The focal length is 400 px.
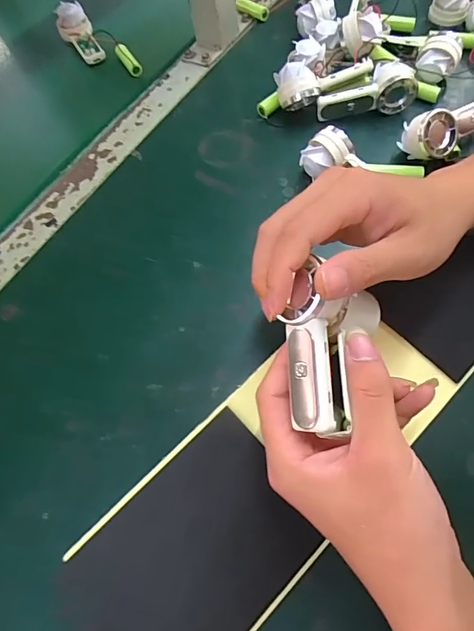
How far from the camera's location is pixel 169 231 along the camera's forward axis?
0.351 meters

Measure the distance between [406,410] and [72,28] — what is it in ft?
1.869

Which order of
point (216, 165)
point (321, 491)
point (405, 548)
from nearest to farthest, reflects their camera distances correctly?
point (405, 548) → point (321, 491) → point (216, 165)

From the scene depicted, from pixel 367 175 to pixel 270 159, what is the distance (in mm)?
186

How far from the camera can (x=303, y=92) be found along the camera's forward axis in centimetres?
35.3

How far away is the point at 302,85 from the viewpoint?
0.353 meters

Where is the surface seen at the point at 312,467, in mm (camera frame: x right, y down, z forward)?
(37, 75, 201)

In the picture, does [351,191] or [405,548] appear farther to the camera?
[351,191]

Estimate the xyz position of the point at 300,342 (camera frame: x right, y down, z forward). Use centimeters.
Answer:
(3.4, 1.4, 21.2)

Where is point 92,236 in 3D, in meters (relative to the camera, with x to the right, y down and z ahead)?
(-0.128, -0.070, 0.356)

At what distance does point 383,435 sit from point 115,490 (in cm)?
18.4

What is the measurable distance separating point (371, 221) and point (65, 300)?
0.815 feet

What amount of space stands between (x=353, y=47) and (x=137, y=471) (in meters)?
0.417

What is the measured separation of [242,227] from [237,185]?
5.0 cm

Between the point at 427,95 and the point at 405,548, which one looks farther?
the point at 427,95

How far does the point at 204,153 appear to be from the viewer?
38.2cm

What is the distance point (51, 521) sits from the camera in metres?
0.275

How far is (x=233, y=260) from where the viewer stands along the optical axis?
1.100 feet

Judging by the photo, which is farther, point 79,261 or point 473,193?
point 79,261

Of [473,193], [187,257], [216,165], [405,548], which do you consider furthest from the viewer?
[216,165]

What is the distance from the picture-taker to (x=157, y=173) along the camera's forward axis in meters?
0.376

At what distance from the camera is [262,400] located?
0.224 metres

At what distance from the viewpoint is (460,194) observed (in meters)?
0.222
